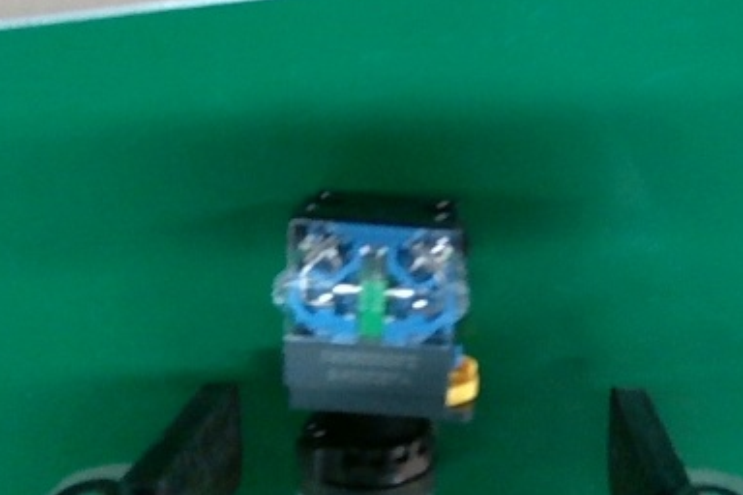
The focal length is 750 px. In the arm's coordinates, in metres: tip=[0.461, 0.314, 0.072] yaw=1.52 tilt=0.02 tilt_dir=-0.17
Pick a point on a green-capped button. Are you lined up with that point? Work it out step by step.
Green-capped button: at (372, 403)
Spot straight below the gripper: (429, 416)
Gap right in the image ≈ -0.010 m
Gap up in the image ≈ 0.014 m
Image right, in the arm's axes = (cos(yaw), sin(yaw)) = (cos(1.52), sin(1.52)) = (0.051, 0.999)
Image up, in the arm's axes = (-sin(yaw), cos(yaw)) = (-0.999, 0.051)
Move = gap right · image right + gap up · image up = -0.010 · (0.051, 0.999) + 0.014 · (-0.999, 0.051) = (-0.014, -0.009) m
Target = tip + move = (0.461, 0.314) + (-0.014, -0.009) = (0.447, 0.305) m
Distance to move = √((-0.014)² + (-0.009)²) = 0.017 m
Lined up (within 0.02 m)? 0.017 < 0.02, so yes
